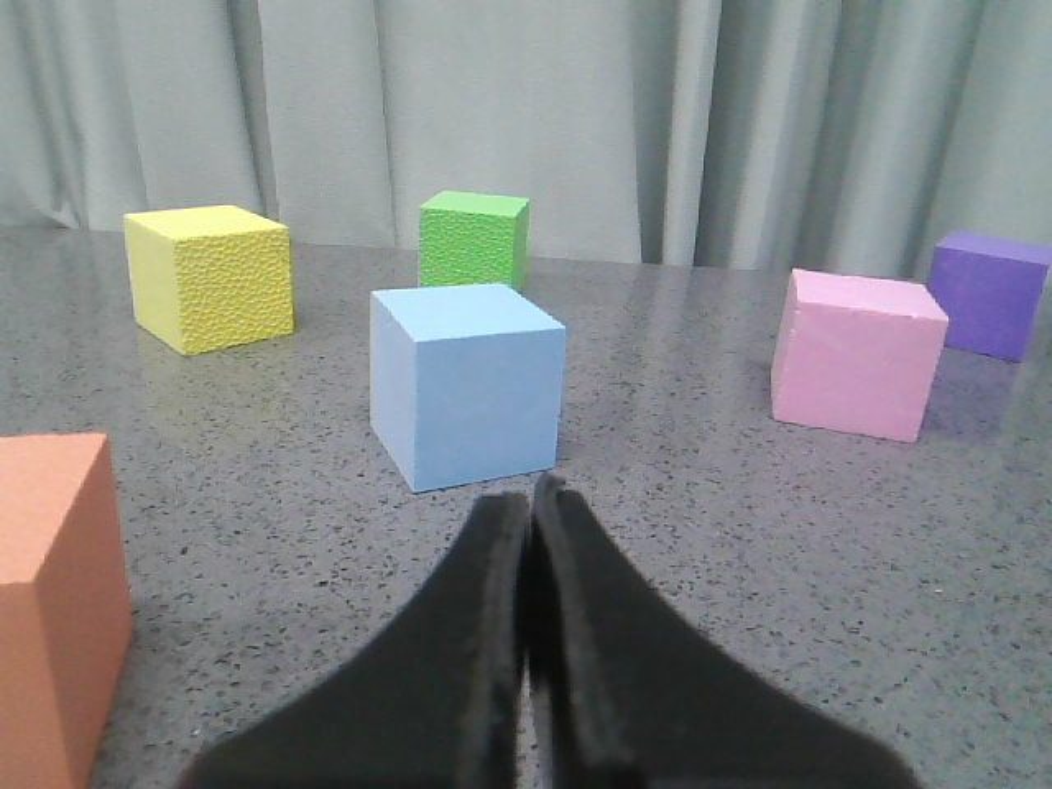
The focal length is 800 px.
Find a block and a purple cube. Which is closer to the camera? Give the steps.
Block: pixel (466, 357), depth: about 28.7 cm
Purple cube: pixel (988, 280), depth: about 47.6 cm
Compare the depths: 28.7 < 47.6
Closer: block
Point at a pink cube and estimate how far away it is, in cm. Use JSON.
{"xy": [860, 337], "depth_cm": 35.7}
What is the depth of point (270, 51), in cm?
58.6
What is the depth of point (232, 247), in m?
0.405
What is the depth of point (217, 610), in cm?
23.4
